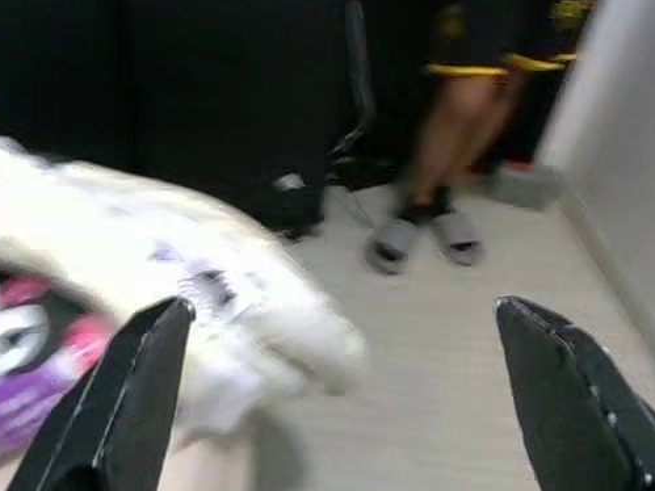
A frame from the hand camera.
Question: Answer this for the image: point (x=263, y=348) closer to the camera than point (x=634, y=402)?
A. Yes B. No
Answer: B

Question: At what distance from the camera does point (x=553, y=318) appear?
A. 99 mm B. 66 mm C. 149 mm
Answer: A

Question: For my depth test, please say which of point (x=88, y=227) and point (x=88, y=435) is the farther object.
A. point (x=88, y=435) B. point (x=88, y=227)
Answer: B

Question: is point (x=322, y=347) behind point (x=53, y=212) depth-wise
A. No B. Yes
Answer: B

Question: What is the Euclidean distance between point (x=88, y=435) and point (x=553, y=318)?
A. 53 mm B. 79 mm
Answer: B

